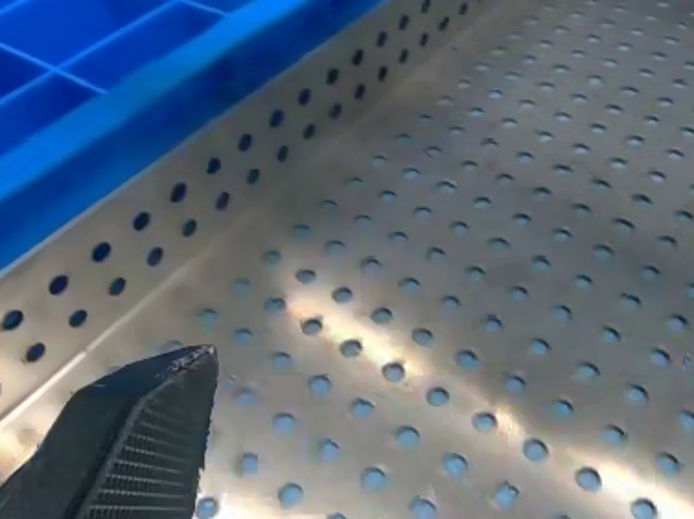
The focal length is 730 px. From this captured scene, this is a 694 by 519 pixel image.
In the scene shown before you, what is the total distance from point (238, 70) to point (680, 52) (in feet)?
0.683

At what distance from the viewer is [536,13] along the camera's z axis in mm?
364

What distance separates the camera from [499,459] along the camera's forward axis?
20.4 centimetres

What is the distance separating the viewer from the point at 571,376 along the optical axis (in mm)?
220

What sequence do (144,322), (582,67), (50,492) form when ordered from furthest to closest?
1. (582,67)
2. (144,322)
3. (50,492)

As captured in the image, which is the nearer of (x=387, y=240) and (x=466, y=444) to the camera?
(x=466, y=444)

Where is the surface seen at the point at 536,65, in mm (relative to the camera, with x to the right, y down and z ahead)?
(87, -89, 333)

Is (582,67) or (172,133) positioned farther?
(582,67)

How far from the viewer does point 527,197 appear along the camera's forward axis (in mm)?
275

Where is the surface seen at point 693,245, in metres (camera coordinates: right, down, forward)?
(0.122, -0.005, 0.252)

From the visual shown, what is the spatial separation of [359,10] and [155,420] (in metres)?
0.251

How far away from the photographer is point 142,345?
0.793 ft

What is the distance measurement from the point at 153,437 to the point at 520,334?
0.172 meters

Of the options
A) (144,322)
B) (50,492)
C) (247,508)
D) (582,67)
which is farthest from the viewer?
(582,67)

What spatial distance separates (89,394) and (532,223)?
21.0cm

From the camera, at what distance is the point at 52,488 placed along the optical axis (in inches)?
2.58

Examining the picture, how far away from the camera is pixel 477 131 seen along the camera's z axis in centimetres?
30.4

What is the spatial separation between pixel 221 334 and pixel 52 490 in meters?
0.178

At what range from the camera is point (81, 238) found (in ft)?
0.730

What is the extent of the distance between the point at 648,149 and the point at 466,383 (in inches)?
5.31

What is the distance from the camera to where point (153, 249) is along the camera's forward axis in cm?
25.3

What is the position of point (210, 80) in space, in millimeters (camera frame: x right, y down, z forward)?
(-46, -60, 250)

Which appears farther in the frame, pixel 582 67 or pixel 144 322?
pixel 582 67
